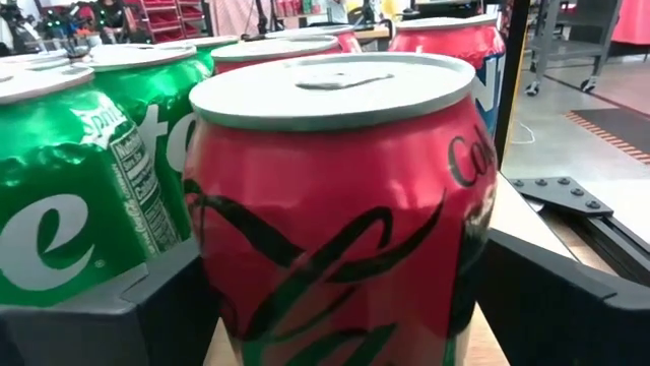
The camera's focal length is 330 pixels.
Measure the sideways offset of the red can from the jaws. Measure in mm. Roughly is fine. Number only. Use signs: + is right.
-8

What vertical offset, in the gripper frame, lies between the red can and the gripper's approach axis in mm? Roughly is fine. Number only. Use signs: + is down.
-36

